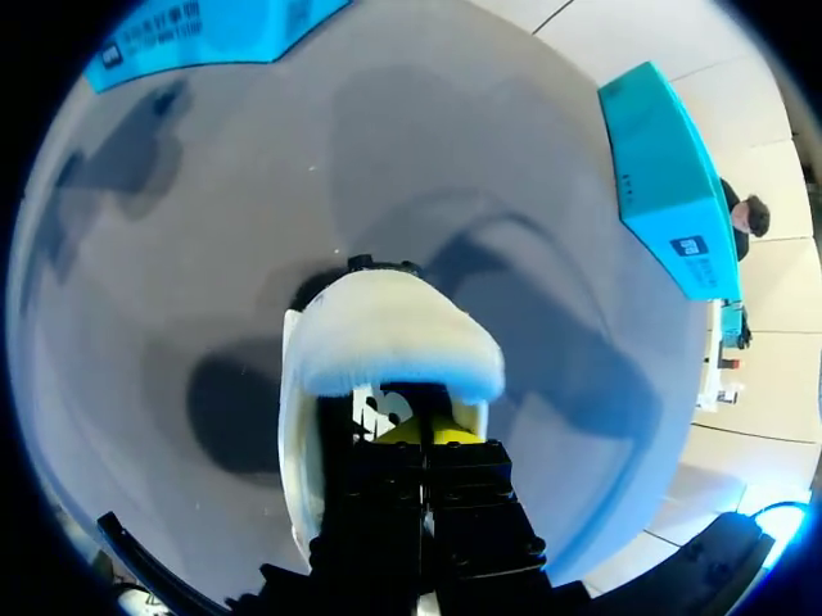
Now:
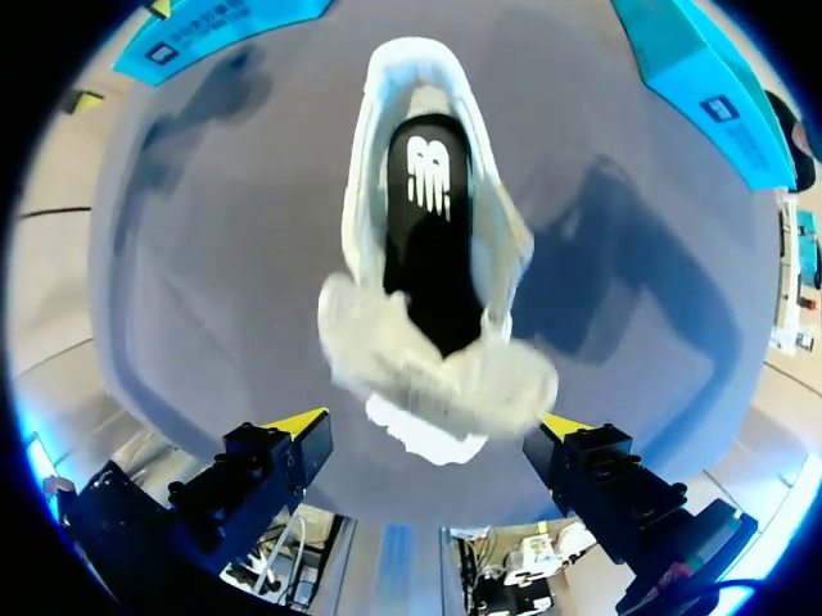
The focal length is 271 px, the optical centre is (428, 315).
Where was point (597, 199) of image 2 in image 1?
[553, 387]
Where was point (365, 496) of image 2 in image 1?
out of view
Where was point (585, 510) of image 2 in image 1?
on the gripper
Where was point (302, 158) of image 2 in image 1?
[199, 322]
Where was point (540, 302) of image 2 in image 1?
hidden
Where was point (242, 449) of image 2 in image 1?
on the gripper
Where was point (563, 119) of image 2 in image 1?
[538, 293]
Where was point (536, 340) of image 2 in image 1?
hidden
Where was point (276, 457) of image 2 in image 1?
on the gripper
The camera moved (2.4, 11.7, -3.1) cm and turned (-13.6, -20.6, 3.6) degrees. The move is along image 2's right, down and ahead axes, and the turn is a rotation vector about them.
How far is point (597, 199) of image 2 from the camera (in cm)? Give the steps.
In image 1: (553, 387)
Lens distortion: too large to triangulate
Depth: about 20.0 cm
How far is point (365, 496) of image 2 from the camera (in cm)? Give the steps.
In image 1: out of view, so can't triangulate
Depth: about 27.3 cm
